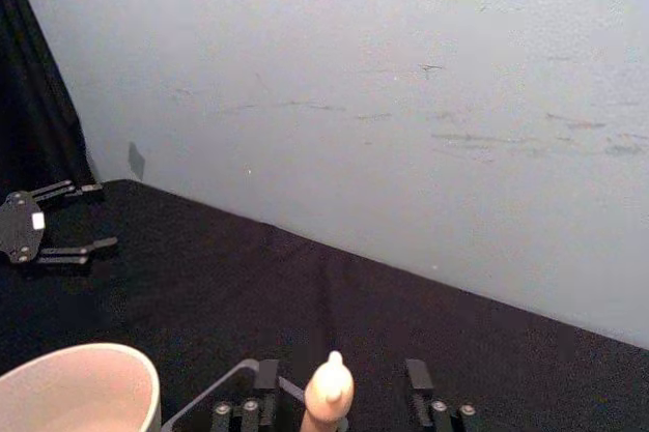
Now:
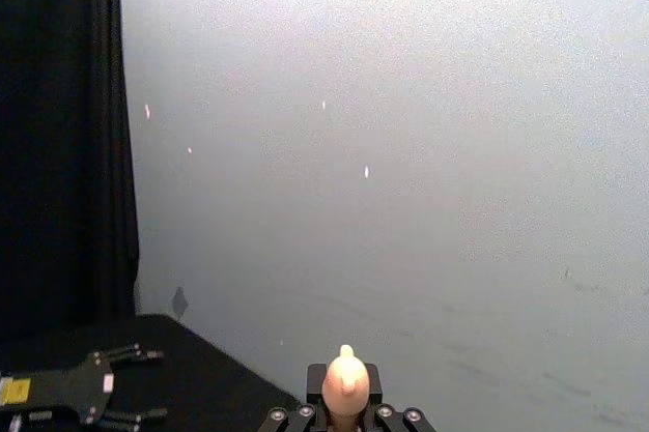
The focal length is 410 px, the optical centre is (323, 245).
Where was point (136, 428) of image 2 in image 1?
[83, 260]
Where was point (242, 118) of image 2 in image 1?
out of view
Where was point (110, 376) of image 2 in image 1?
[39, 214]
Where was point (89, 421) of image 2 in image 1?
[23, 259]
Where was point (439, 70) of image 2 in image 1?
out of view
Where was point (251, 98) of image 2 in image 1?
out of view
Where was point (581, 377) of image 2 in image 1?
[592, 108]
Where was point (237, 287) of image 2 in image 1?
[189, 121]
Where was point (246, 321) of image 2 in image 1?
[207, 158]
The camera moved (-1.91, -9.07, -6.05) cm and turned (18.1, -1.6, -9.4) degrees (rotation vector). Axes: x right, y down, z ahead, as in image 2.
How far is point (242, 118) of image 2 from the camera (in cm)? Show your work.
In image 1: out of view, so can't triangulate
Estimated depth ~ 66.0 cm
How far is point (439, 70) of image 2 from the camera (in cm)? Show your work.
In image 1: out of view, so can't triangulate
Estimated depth ~ 42.4 cm
